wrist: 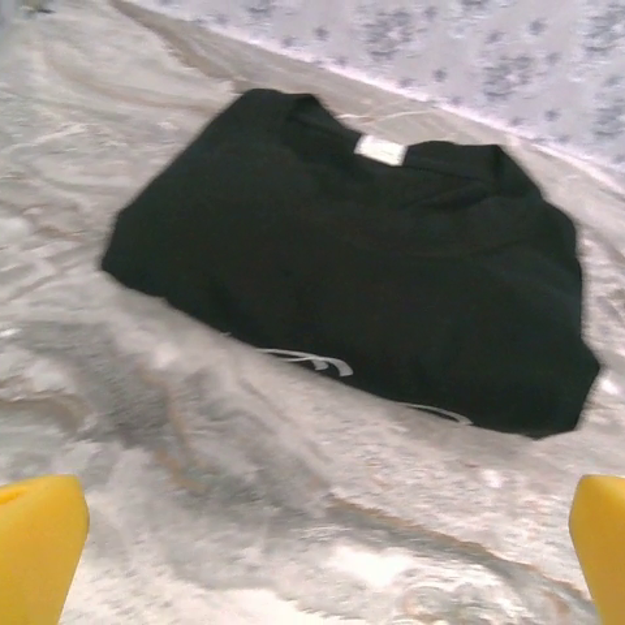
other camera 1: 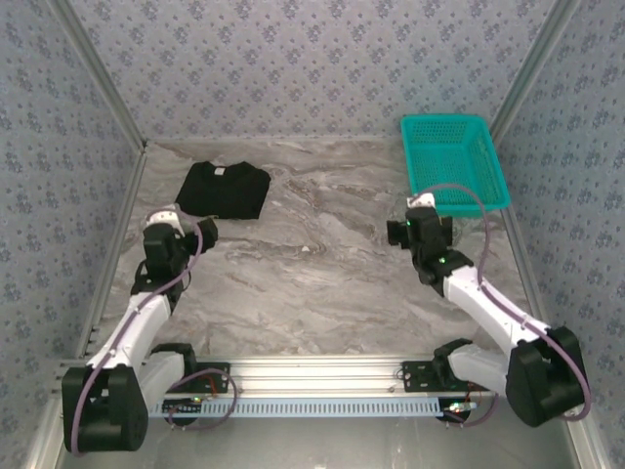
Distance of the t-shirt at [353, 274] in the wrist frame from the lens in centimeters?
26.1 centimetres

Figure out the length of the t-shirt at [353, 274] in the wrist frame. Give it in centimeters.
23.2 centimetres

